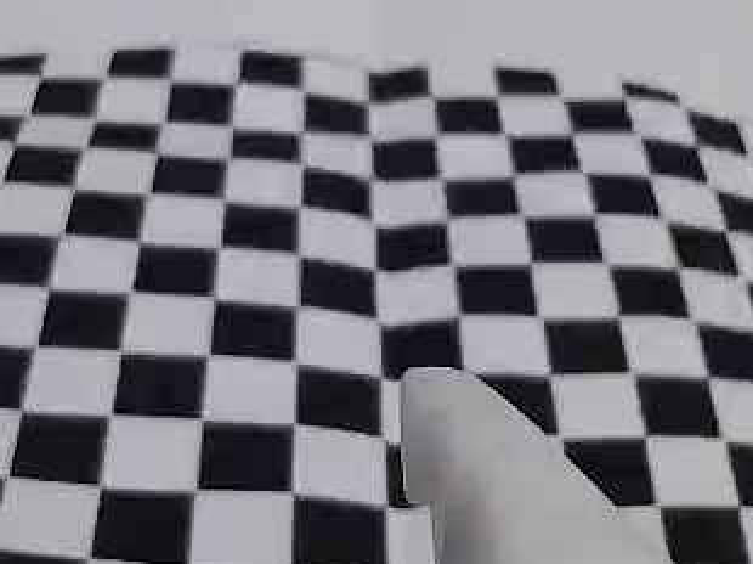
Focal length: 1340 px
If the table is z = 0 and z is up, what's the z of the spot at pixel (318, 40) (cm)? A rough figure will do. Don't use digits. zero centimetres
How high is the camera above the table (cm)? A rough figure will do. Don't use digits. twenty-one centimetres
